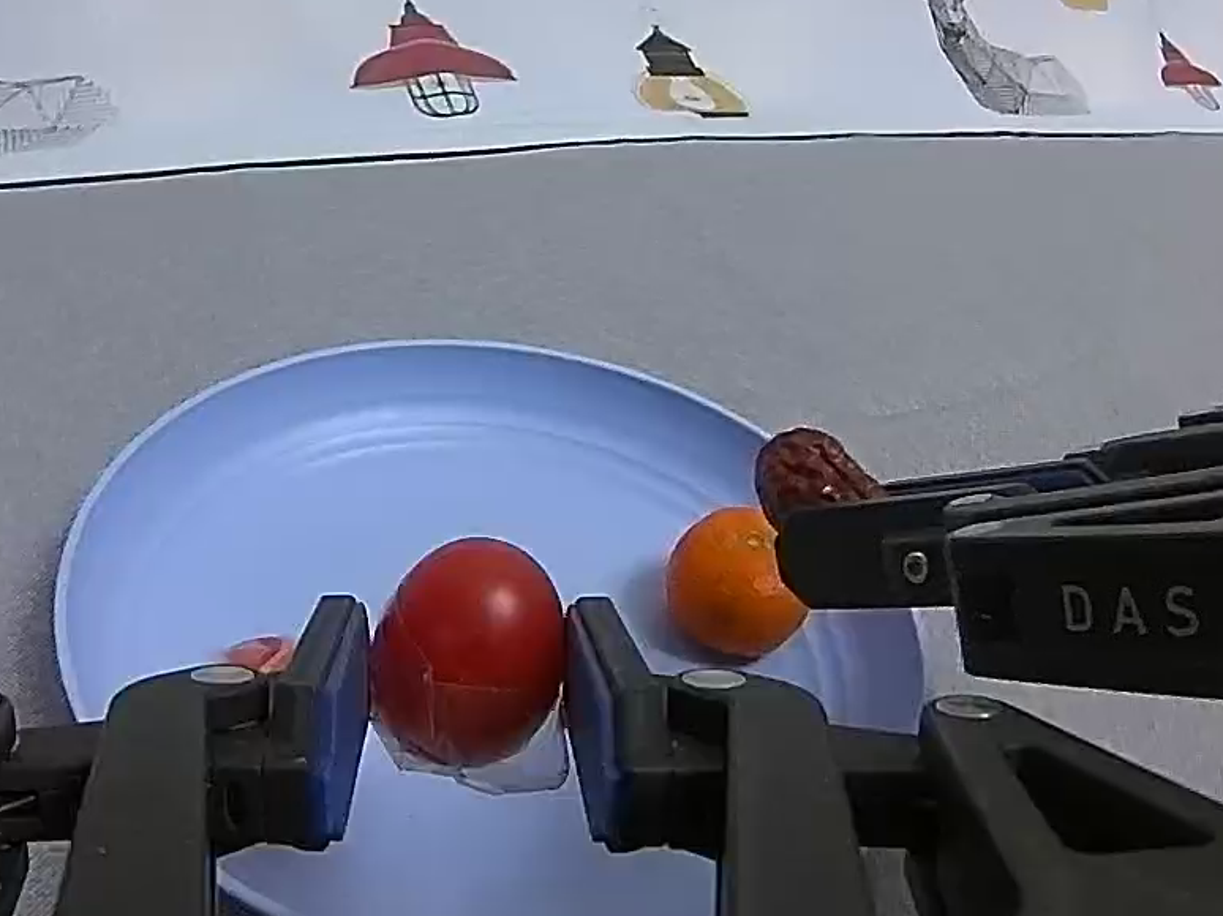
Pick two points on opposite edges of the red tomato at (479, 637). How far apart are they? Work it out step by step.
Actual size ~ 2.9 cm
Edges: (420, 752), (523, 554)
Size in pixels = sqrt((523 - 420)**2 + (752 - 554)**2) = 223 px
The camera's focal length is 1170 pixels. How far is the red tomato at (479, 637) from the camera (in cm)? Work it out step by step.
Distance from the camera = focal length * actual size / size in pixels = 1170 * 2.9 / 223 = 15.2 cm
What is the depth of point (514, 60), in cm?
56.6
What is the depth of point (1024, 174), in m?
0.581
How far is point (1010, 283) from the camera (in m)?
0.470
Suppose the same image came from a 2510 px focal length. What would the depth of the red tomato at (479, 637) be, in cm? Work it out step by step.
Distance from the camera = focal length * actual size / size in pixels = 2510 * 2.9 / 223 = 32.6 cm
